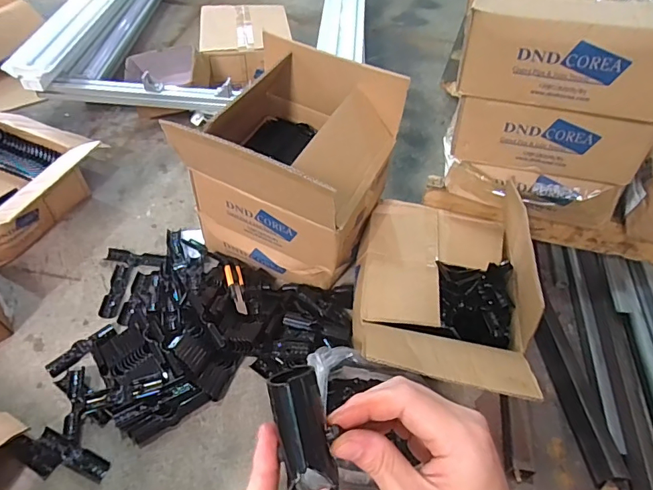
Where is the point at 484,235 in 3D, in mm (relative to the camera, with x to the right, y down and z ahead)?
(322, -19, 946)

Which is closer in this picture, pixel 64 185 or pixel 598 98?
pixel 598 98

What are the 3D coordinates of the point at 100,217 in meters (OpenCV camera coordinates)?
(-0.539, -0.066, 1.113)

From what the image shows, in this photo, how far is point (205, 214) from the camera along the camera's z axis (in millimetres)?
943

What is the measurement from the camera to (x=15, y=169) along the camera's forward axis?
1.09 m

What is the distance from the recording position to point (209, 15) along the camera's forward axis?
148.2cm

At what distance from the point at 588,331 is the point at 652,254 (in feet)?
0.71

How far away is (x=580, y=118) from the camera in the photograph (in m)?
0.74

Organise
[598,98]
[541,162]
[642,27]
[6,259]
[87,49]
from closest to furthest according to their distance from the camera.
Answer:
[642,27] < [598,98] < [541,162] < [6,259] < [87,49]

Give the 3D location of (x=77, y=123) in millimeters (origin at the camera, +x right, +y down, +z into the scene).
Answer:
(-704, -345, 1322)

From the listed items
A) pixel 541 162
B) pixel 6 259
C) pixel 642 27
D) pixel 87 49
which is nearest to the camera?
pixel 642 27

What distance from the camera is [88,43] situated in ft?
4.34

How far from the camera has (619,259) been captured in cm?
98.2

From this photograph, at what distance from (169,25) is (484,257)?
58.54 inches

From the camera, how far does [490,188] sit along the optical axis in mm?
909

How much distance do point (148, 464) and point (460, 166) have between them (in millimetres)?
782

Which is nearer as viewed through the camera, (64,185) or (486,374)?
(486,374)

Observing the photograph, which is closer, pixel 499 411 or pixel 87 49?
pixel 499 411

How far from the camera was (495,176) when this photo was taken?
879 millimetres

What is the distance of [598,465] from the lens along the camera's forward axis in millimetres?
764

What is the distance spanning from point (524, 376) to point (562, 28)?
0.50 meters

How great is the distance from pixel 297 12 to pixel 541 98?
135.5cm

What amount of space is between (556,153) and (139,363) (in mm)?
826
